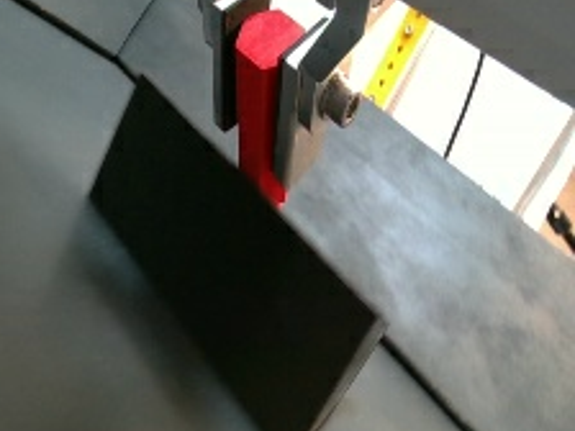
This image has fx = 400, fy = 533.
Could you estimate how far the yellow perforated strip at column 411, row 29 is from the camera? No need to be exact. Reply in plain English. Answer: Its depth is about 51cm.
